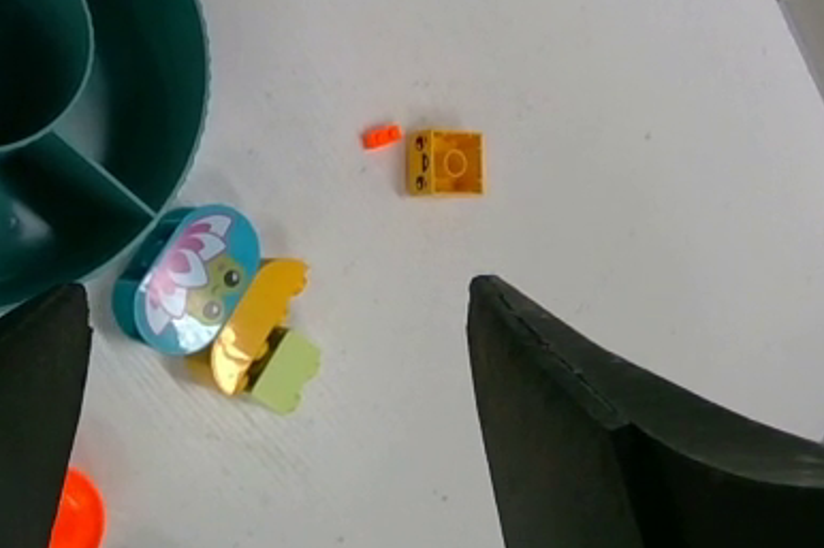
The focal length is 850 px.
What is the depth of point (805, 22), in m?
0.592
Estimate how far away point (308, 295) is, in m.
0.389
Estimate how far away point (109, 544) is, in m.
0.339
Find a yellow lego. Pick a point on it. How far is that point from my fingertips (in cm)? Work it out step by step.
Where the fingertips would meet: at (277, 296), depth ≈ 14.9 cm
Yellow lego: at (442, 160), depth ≈ 40.4 cm
Forward = object depth − fingertip depth = 40.4 − 14.9 = 25.5 cm
Right of the fingertips ≈ 7.0 cm
Down from the fingertips ≈ -3.2 cm
Straight-line distance = √(forward² + right² + down²) = √(25.5² + 7.0² + (-3.2)²) = 26.6 cm
